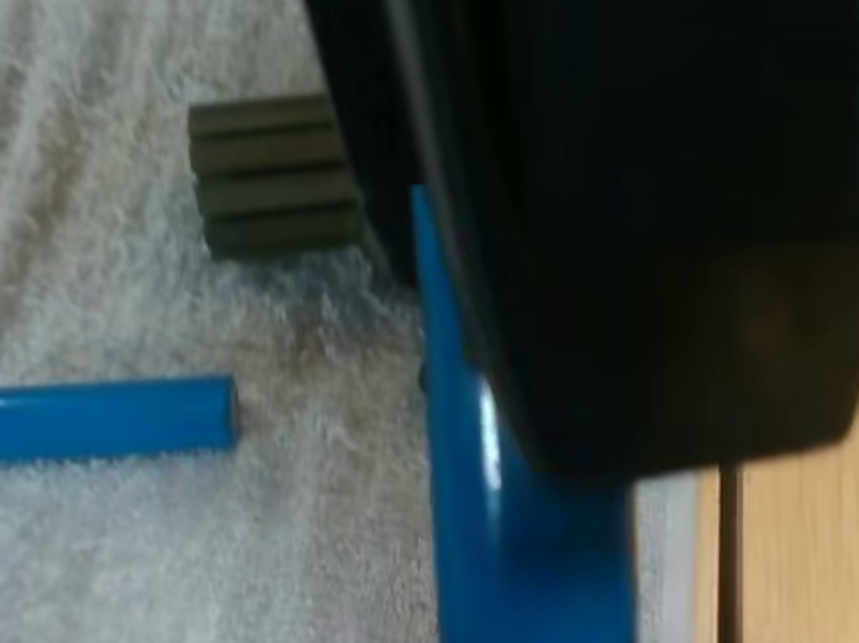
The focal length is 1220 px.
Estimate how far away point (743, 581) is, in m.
0.301
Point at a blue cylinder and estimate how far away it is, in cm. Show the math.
Position in the image: (75, 421)
Edges: (96, 384), (100, 458)
Apparent size = √((100 − 96)² + (458 − 384)²) = 74 px
Physical size ≈ 1.8 cm
Depth = focal length × physical size / apparent size = 1220 × 1.8 / 74 = 29.7 cm
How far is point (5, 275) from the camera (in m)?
0.328
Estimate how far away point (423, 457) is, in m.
0.311
